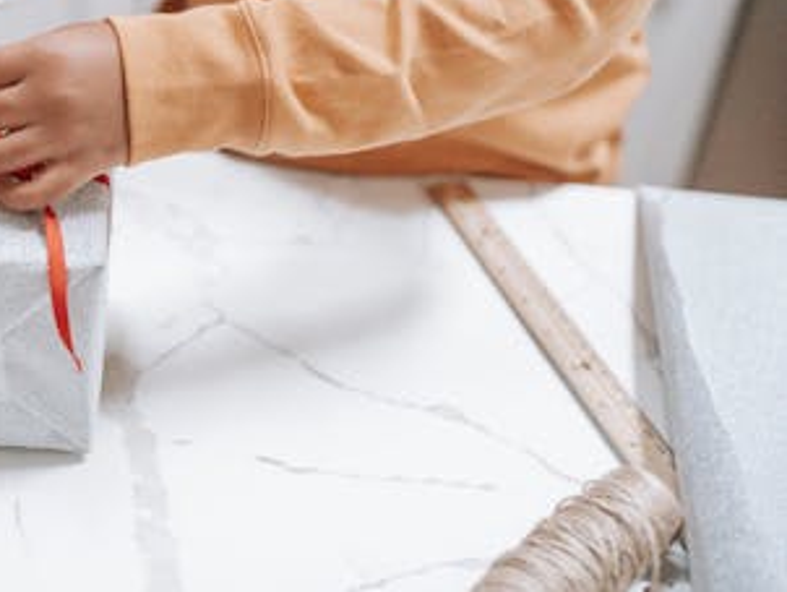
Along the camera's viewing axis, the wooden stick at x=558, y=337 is 84.9cm out.
